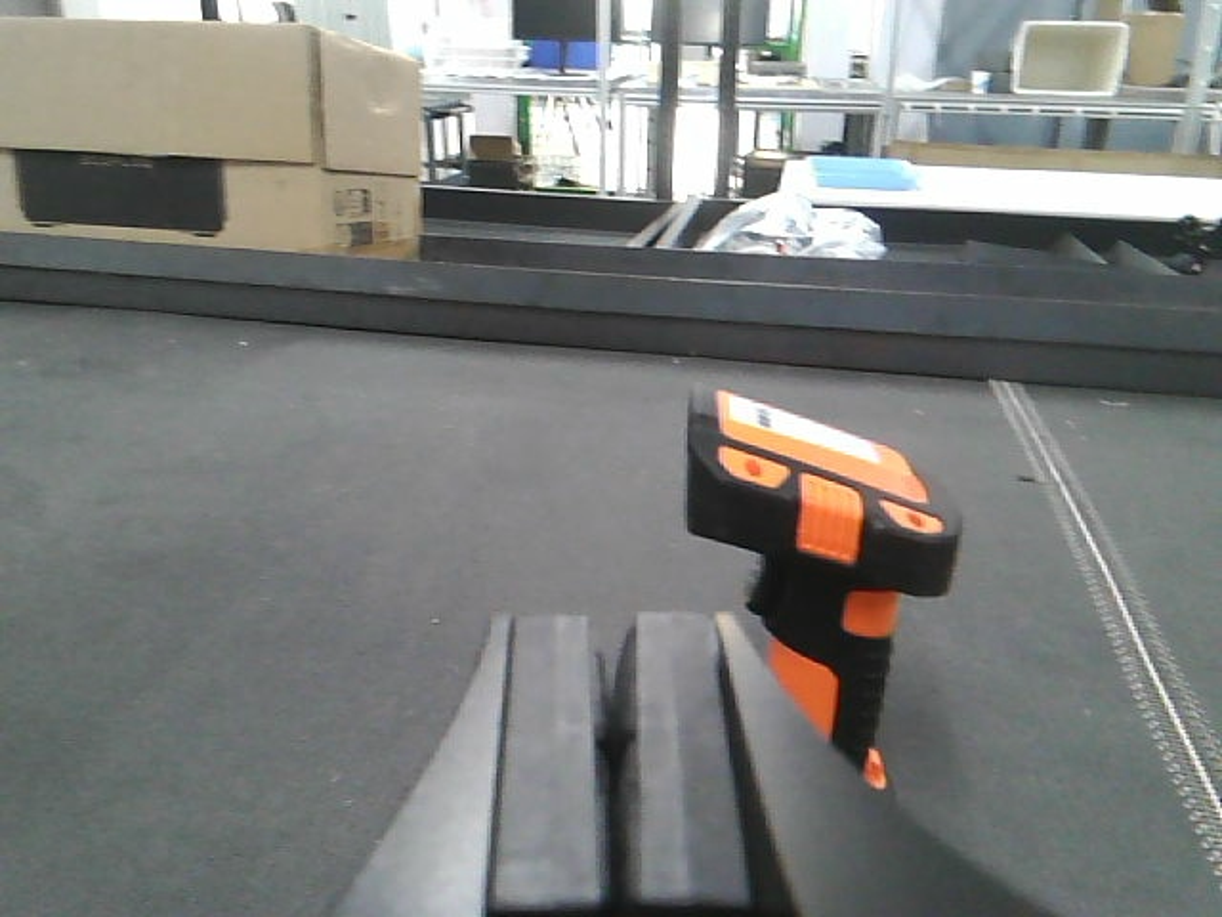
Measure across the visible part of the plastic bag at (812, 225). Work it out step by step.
True size: about 27.1 cm
Edges: (721, 221), (878, 229)
Apparent size = sqrt((878 - 721)^2 + (229 - 221)^2) = 157 px
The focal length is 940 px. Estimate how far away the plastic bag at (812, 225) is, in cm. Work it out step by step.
Distance = focal length * true size / apparent size = 940 * 27.1 / 157 = 162.3 cm
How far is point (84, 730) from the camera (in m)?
0.448
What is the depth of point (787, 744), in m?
0.092
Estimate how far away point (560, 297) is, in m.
0.942
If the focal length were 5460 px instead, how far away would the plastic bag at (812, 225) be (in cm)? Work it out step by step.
Distance = focal length * true size / apparent size = 5460 * 27.1 / 157 = 942.5 cm
